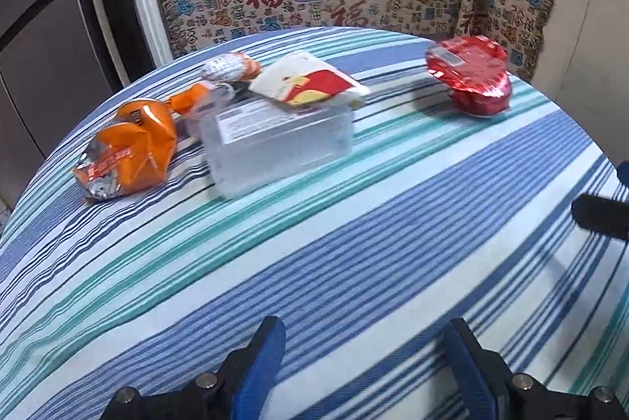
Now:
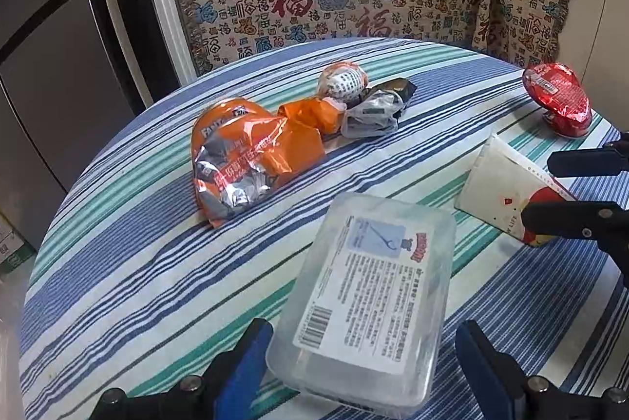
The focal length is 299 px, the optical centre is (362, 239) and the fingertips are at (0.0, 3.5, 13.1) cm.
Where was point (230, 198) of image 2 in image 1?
[93, 189]
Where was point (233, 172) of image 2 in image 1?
[102, 169]
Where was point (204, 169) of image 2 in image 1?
[82, 164]
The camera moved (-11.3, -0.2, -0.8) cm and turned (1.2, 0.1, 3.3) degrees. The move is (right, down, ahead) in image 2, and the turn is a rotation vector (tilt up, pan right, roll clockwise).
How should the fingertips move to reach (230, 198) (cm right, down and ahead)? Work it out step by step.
Match in image 1: (93, 189)
Lens distortion: too large to triangulate
Depth ≈ 15.8 cm
Right of the camera ≈ -7.6 cm
Down from the camera ≈ -2.3 cm
Offset = (right, down, depth) − fingertips = (-7.6, -2.3, 15.8) − (0.0, 3.5, 13.1) = (-7.6, -5.8, 2.7) cm
If I closed now, would that point be between the fingertips? no
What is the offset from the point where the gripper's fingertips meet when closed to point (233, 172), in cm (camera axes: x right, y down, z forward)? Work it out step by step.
Match in image 1: (102, 169)
Lens distortion: too large to triangulate
Depth ≈ 15.7 cm
Right of the camera ≈ -7.5 cm
Down from the camera ≈ -3.8 cm
Offset = (right, down, depth) − fingertips = (-7.5, -3.8, 15.7) − (0.0, 3.5, 13.1) = (-7.5, -7.3, 2.6) cm
If I closed now, would that point be between the fingertips? no
